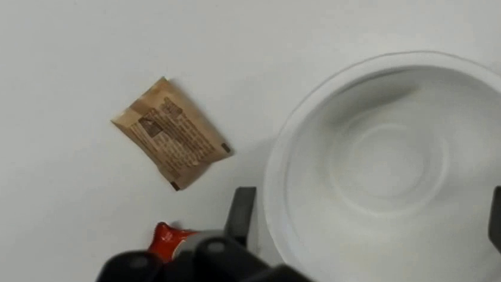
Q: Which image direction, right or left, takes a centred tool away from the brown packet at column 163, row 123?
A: right
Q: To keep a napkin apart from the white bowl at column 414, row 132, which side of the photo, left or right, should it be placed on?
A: left
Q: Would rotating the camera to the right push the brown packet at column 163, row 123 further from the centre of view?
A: yes
